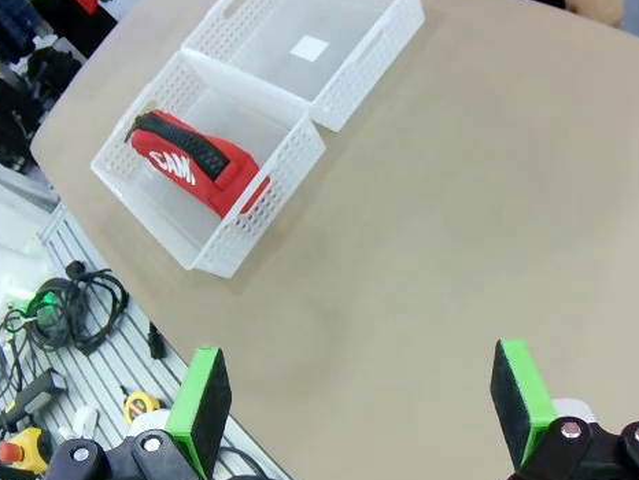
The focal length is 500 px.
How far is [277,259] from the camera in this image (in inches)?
21.76

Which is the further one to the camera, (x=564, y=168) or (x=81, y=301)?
(x=81, y=301)

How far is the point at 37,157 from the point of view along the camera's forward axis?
905 mm

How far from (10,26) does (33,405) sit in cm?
148.3

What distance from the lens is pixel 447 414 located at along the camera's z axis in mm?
413

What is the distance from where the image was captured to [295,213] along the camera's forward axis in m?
0.57

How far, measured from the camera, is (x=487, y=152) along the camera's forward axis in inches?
19.16

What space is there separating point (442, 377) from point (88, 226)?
22.92 inches

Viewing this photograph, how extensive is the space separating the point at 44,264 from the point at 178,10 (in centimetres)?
60.1

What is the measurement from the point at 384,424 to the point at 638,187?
32.7 cm

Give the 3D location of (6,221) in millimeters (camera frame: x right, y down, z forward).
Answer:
(-1337, -62, 1835)

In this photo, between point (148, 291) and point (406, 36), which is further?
point (148, 291)

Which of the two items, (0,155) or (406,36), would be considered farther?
(0,155)

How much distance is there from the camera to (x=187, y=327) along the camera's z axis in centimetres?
57.5

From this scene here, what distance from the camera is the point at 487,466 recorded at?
15.00 inches

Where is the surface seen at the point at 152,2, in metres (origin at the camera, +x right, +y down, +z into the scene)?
(-0.362, -0.499, 0.938)

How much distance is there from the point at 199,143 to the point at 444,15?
0.34 m

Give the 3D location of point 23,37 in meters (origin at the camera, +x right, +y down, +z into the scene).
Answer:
(-1.168, -0.764, 1.594)

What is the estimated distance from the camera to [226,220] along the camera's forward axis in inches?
19.93

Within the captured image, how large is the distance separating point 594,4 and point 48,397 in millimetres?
1110

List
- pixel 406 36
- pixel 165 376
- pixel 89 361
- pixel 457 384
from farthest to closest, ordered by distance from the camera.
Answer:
1. pixel 89 361
2. pixel 165 376
3. pixel 406 36
4. pixel 457 384

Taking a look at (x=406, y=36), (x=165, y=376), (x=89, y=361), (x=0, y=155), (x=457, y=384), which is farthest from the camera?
(x=0, y=155)

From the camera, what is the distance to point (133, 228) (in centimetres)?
68.1
